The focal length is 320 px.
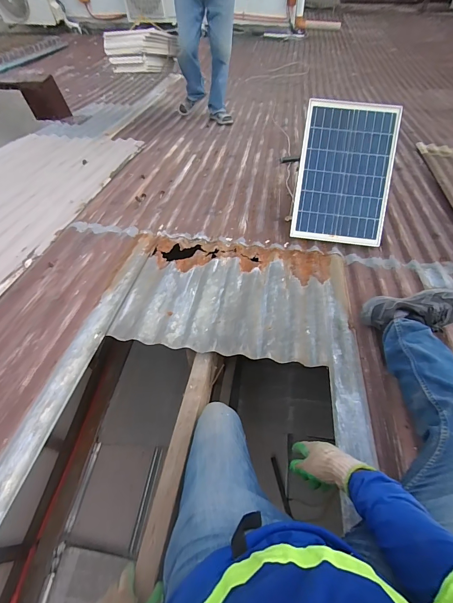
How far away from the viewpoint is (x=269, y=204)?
1.577 meters

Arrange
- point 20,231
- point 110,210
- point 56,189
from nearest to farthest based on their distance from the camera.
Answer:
point 20,231
point 110,210
point 56,189

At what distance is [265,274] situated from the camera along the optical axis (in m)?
1.168

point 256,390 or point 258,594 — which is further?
point 256,390

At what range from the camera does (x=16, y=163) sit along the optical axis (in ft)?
6.421

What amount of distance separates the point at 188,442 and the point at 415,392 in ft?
1.717

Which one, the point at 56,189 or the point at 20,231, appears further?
the point at 56,189

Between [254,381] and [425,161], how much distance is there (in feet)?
5.676

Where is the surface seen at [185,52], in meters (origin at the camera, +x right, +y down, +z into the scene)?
(-0.283, -1.716, 2.207)

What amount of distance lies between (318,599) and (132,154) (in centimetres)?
220.6

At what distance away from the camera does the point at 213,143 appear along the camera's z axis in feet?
7.170

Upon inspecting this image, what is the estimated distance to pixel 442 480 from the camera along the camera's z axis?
1.642ft

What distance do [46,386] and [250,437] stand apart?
115.6cm

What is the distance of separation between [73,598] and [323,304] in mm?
1643

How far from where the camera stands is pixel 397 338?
0.833 m

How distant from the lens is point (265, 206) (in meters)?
1.559

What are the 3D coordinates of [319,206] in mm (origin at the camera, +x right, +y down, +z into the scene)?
(376, -383, 1293)

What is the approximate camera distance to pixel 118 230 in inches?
54.06

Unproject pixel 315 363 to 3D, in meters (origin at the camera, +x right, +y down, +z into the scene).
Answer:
(0.247, 0.171, 0.887)

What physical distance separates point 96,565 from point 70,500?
12.04 inches

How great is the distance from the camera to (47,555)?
1465mm

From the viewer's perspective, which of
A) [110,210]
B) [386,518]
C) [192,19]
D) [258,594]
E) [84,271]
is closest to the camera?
[258,594]
